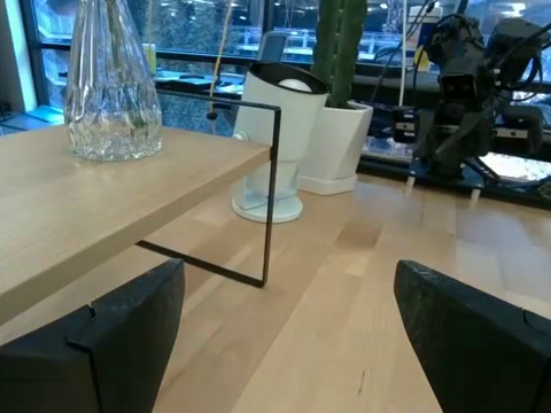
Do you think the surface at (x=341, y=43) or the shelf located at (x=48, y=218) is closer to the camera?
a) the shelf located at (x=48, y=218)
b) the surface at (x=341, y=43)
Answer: a
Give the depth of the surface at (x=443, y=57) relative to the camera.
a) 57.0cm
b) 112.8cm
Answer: a
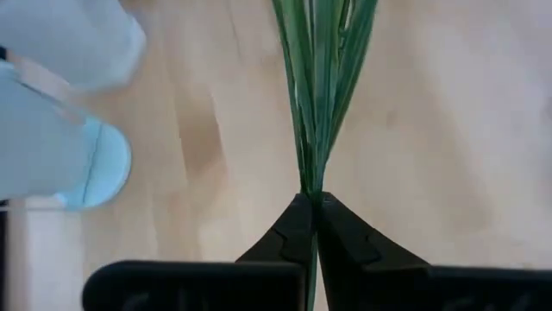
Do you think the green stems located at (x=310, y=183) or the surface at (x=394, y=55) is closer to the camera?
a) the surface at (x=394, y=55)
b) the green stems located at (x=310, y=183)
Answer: b
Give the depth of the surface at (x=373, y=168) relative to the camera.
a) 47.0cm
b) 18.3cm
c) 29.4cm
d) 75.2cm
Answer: c
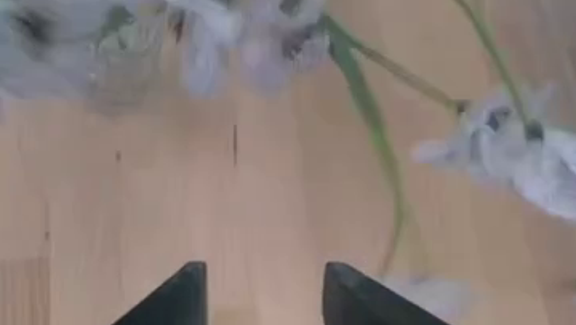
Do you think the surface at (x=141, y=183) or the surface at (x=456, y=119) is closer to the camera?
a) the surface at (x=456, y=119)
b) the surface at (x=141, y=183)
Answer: b
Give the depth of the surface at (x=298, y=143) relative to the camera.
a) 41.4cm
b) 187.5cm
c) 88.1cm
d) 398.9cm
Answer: a
